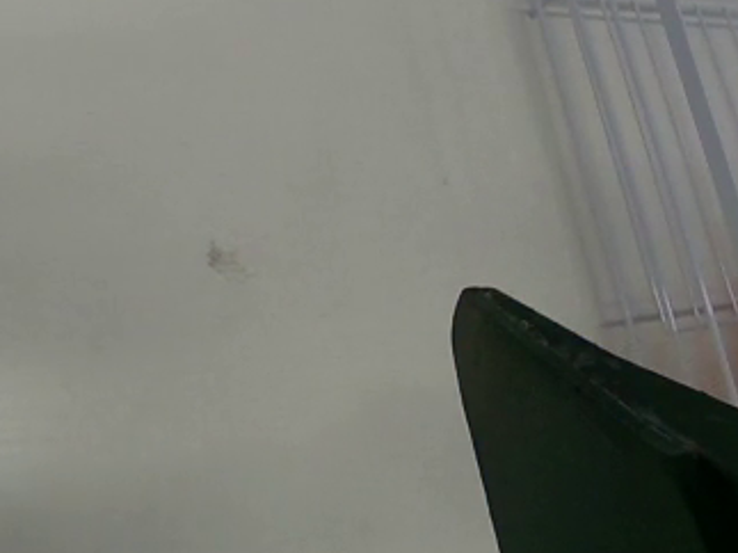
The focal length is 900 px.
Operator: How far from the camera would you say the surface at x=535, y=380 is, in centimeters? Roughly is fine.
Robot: 12
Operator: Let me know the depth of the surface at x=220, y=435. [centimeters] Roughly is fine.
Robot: 38
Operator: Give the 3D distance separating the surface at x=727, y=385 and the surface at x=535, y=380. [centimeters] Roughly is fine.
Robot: 48
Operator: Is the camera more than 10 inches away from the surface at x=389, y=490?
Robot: yes
